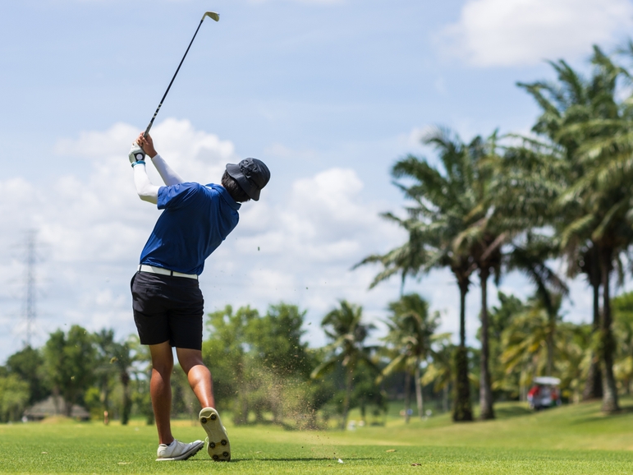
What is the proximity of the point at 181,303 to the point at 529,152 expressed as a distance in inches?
1092

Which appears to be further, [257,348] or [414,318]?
[414,318]

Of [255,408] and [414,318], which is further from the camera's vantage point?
[414,318]

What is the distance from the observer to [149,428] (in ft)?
59.3

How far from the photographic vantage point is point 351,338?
222 feet

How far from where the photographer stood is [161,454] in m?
6.12

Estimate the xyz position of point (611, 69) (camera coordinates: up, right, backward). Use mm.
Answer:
(5662, 9941, -28920)

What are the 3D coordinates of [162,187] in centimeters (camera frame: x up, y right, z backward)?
(36, -111, -619)

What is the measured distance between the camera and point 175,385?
36977 mm

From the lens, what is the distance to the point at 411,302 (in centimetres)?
6975

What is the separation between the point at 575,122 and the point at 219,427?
1184 inches

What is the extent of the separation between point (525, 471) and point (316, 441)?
2205 millimetres

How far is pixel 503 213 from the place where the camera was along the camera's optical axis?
3241 cm

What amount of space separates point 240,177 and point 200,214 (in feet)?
1.39

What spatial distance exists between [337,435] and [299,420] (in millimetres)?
14474

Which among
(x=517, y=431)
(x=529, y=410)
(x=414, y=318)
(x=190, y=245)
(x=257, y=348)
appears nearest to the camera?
(x=190, y=245)

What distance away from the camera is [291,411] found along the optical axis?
7010 millimetres

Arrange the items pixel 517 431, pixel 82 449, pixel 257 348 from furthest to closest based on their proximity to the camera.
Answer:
pixel 517 431 > pixel 257 348 > pixel 82 449

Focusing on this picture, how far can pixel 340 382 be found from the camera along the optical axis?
7912mm

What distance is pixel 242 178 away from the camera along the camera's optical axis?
20.9ft

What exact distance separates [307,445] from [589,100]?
94.4 feet

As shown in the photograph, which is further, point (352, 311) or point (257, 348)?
point (352, 311)
